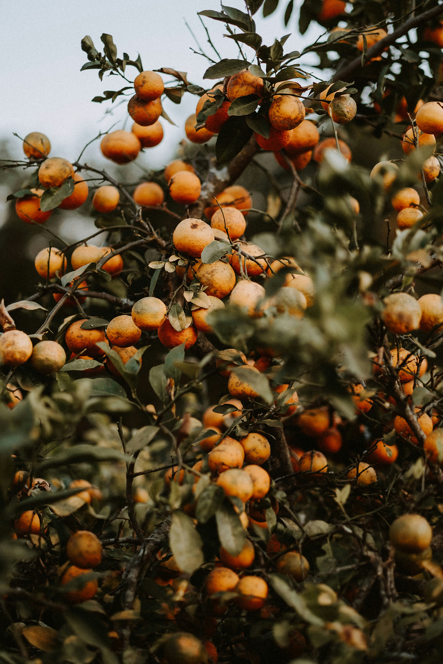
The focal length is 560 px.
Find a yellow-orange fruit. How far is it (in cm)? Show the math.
Pixel: (410, 534)
Edge pixels: (389, 533), (432, 534)
Size in pixels = sqrt((432 - 389)**2 + (534 - 533)**2) = 43 px
Physical size ~ 6.3 cm
Distance = focal length * physical size / size in pixels = 560 * 6.3 / 43 = 82.0 cm
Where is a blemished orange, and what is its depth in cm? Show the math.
Pixel: (84, 590)
Edge pixels: (68, 567), (87, 599)
Size in pixels = sqrt((87 - 68)**2 + (599 - 567)**2) = 37 px
Physical size ~ 5.9 cm
Distance = focal length * physical size / size in pixels = 560 * 5.9 / 37 = 89.3 cm
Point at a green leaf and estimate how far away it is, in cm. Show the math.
Pixel: (185, 543)
Edge pixels: (177, 511), (192, 571)
Size in pixels = sqrt((192 - 177)**2 + (571 - 511)**2) = 62 px
Physical size ~ 9.2 cm
Distance = focal length * physical size / size in pixels = 560 * 9.2 / 62 = 83.1 cm
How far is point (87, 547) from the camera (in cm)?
92.1
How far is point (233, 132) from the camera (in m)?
1.263
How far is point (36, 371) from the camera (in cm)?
114.9
